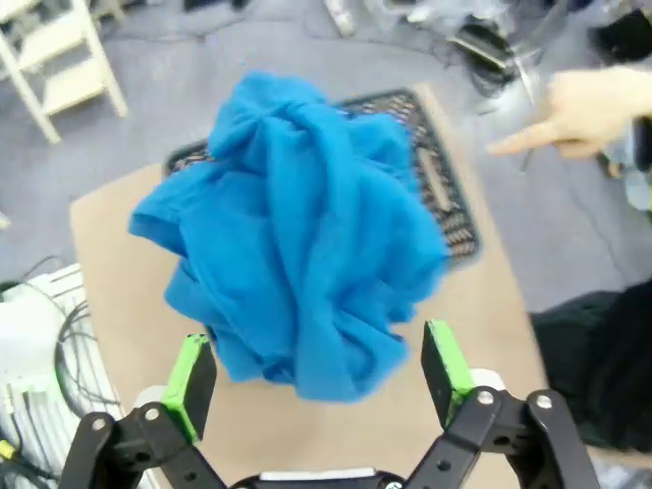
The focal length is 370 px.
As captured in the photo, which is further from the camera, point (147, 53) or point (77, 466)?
point (147, 53)

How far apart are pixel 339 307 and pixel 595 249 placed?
5.894ft

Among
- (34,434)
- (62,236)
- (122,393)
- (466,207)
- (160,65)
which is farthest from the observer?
(160,65)

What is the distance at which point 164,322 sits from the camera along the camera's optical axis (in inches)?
17.66

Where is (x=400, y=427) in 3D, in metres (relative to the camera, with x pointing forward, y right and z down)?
(0.456, 0.101, 0.232)

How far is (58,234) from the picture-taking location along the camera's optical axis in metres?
1.27

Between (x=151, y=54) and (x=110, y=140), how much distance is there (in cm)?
47.7

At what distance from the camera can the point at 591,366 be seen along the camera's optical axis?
519 millimetres

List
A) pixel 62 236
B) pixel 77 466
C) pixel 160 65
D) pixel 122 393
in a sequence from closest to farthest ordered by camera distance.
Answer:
pixel 77 466 → pixel 122 393 → pixel 62 236 → pixel 160 65

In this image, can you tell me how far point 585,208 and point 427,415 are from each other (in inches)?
64.19

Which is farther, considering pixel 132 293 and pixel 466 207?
pixel 132 293

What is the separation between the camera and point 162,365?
0.44 meters

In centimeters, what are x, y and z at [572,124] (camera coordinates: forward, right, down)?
(28.5, 23.7, -12.6)

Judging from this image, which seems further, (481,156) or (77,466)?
(481,156)

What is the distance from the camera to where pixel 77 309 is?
1.805 feet

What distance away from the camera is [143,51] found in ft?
4.72

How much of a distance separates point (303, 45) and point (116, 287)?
1469 millimetres

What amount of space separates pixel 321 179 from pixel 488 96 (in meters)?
1.67

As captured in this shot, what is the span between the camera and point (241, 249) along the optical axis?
26.1 centimetres

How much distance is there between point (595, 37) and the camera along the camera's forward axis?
5.658 ft

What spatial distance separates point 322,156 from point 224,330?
173 mm

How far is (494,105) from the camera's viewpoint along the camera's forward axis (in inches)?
60.66

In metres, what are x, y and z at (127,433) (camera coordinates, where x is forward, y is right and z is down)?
(0.084, -0.055, 0.050)
